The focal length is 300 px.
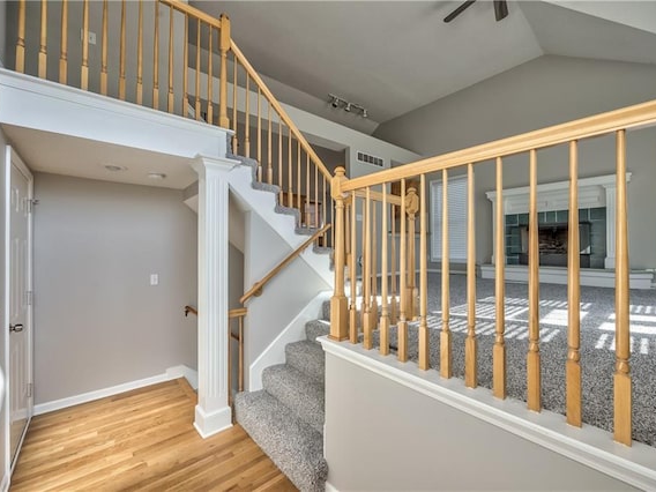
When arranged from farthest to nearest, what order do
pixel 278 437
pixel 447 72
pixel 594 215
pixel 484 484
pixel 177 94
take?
pixel 447 72, pixel 594 215, pixel 177 94, pixel 278 437, pixel 484 484

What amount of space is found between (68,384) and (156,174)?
207 cm

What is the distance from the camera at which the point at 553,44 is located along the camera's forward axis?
15.2ft

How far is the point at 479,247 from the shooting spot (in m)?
5.75

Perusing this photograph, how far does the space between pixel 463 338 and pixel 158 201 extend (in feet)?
10.1

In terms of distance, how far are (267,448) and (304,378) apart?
0.54m

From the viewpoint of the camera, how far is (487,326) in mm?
2080

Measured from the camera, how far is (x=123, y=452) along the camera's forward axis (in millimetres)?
2052

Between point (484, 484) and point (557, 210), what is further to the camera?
point (557, 210)

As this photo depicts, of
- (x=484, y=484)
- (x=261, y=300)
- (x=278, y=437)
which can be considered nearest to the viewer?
(x=484, y=484)

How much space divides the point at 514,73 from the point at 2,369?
23.7 feet

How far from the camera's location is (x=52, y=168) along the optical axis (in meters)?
2.39

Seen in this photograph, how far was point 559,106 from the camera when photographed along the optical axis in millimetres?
4880

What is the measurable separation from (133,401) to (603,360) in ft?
11.4

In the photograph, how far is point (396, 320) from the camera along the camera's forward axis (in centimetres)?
217

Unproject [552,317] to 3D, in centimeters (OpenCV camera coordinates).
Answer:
(174, 55, 243)

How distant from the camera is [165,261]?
10.5ft

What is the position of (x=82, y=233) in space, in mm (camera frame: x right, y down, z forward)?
(-2304, -113, 2754)

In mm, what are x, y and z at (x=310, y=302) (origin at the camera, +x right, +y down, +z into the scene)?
(-179, 535, 2890)

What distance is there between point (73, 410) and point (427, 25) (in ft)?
20.0

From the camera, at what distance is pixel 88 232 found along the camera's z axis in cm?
278

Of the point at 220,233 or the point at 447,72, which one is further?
the point at 447,72
